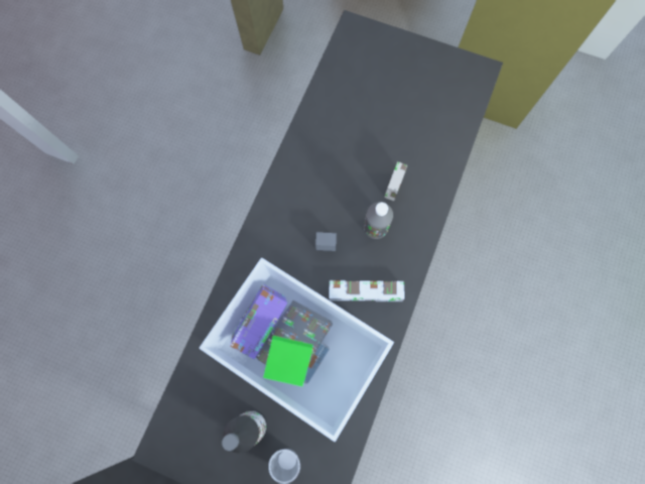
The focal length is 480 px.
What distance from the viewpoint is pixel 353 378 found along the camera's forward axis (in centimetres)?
126.6

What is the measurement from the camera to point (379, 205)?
121.7cm

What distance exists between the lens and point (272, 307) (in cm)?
118.4

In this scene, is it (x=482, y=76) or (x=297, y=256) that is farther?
(x=482, y=76)

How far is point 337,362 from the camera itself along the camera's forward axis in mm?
1277

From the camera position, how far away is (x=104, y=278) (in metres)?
2.037

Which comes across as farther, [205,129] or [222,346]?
[205,129]

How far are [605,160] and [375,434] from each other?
1.569 metres

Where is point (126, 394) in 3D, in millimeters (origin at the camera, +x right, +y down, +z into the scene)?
(-788, 613, 1912)

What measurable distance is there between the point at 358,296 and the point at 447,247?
2.925ft

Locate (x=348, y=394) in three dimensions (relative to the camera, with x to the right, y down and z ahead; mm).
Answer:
(68, 403, 1255)

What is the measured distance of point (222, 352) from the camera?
1.269 m

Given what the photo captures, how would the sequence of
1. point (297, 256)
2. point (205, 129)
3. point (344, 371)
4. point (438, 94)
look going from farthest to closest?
point (205, 129)
point (438, 94)
point (297, 256)
point (344, 371)

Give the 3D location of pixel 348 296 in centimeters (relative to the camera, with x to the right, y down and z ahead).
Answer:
(6.9, 14.9, 128.7)

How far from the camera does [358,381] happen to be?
1.263 m

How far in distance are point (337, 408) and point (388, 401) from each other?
710 mm

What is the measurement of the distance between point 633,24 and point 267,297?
202.1cm

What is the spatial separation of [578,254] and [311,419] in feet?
4.914

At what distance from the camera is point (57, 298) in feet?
6.618

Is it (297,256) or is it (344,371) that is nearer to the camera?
(344,371)

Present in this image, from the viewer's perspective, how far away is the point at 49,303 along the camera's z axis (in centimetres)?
201.3

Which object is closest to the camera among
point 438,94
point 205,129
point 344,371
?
point 344,371

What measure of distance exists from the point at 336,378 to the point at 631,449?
1.356 m
